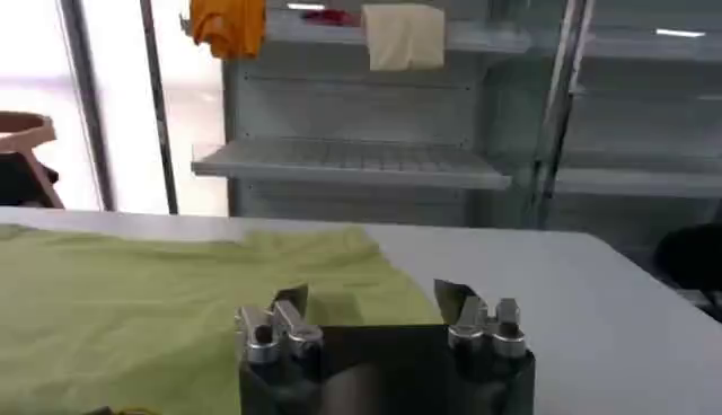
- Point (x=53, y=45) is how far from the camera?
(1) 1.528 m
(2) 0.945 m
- 1
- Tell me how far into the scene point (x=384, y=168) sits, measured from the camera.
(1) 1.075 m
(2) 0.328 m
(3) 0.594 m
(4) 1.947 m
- 1
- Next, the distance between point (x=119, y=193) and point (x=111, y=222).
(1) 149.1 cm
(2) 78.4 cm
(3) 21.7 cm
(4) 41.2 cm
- 1
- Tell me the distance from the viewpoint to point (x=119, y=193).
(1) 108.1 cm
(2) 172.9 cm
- 2
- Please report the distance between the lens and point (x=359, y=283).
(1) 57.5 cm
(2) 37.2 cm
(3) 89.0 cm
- 2
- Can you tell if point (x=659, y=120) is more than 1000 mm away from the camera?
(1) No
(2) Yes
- 2
